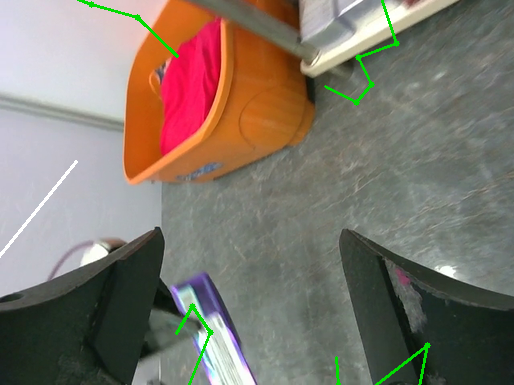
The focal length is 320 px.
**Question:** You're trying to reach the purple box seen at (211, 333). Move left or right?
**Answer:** left

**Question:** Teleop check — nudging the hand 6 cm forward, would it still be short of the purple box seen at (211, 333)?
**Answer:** No

